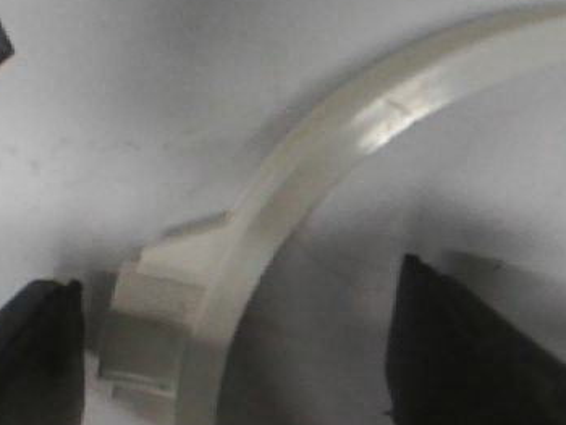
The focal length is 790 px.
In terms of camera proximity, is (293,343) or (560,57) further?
(293,343)

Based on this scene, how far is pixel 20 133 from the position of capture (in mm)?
121

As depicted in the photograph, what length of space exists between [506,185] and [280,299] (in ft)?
0.133

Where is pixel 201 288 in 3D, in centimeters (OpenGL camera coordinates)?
(-1.3, -1.2, -12.2)

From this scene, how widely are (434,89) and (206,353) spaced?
0.165ft

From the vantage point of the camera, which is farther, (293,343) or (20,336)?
(293,343)

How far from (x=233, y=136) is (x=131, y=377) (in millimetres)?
40

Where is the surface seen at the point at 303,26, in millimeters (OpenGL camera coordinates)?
(3, 28, -120)

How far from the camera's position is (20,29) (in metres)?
0.117

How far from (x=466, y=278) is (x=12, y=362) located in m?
0.074

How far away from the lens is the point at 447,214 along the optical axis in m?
0.129

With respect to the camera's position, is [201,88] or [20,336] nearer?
[20,336]

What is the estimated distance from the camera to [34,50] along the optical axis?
0.118 m

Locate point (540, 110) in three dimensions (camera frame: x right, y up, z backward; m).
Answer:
(0.040, 0.016, -0.126)

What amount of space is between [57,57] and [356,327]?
0.213 ft

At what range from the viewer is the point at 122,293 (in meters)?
0.122

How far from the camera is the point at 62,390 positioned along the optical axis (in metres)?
0.111

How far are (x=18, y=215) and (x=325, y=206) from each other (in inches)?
1.93

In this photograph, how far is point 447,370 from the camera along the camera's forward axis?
0.106 meters

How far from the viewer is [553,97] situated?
125 mm

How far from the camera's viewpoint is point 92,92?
0.120 metres
